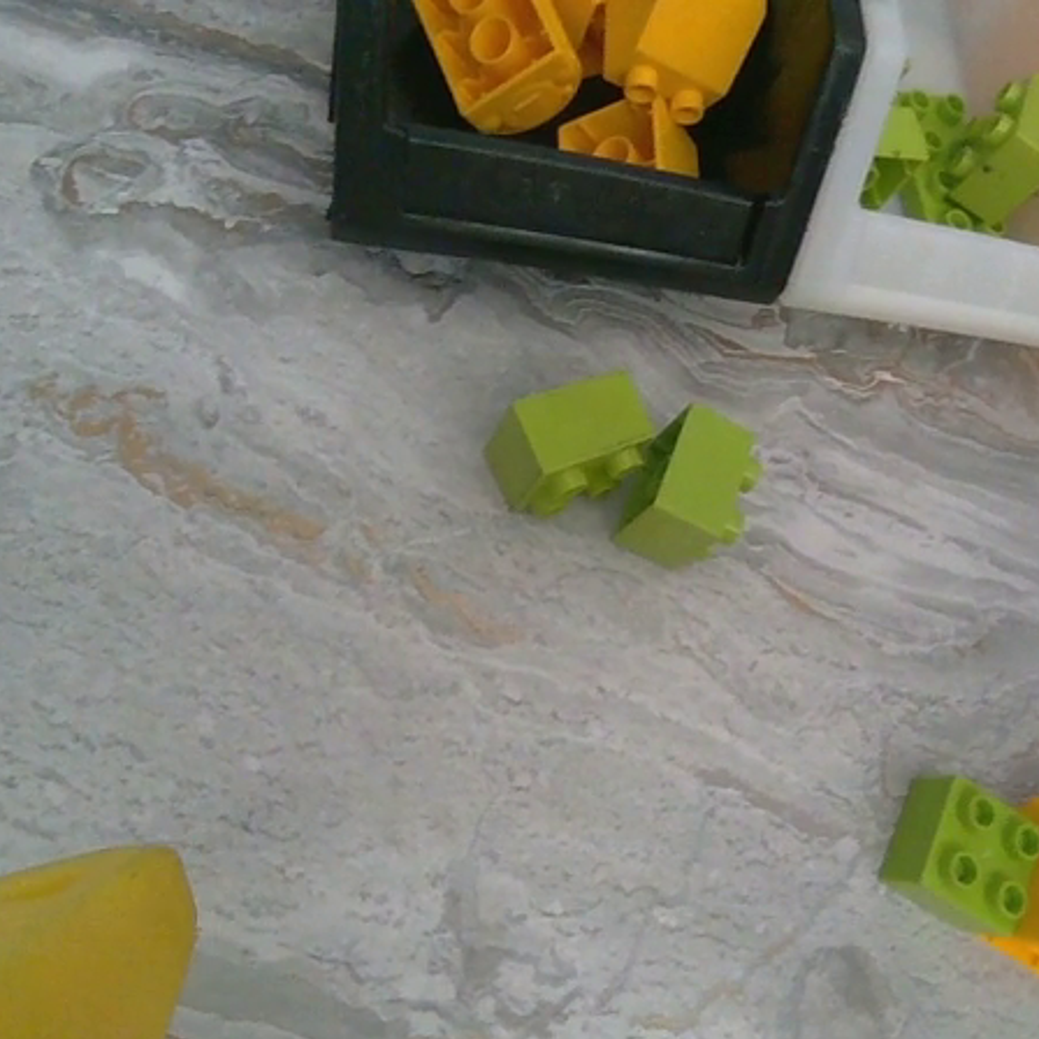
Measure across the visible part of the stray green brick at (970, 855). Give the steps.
True size ≈ 3.7 cm
Opposite edges: (895, 828), (1030, 877)
Size in pixels = sqrt((1030 - 895)^2 + (877 - 828)^2) = 144 px
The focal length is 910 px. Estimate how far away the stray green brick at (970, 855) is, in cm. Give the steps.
Distance = focal length * true size / size in pixels = 910 * 3.7 / 144 = 23.4 cm
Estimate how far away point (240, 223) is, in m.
0.233
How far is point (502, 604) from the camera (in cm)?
23.1
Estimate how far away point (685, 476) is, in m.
0.223
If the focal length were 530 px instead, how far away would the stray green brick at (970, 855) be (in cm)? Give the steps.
Distance = focal length * true size / size in pixels = 530 * 3.7 / 144 = 13.6 cm
